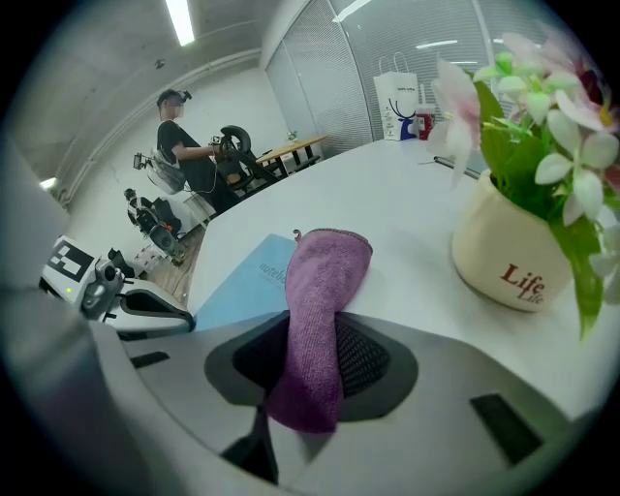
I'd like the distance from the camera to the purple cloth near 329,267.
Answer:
11cm
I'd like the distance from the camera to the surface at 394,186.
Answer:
24cm
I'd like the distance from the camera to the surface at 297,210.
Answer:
28cm
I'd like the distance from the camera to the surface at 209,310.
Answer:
16cm
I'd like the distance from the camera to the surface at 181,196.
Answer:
264cm
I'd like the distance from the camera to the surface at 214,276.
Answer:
21cm
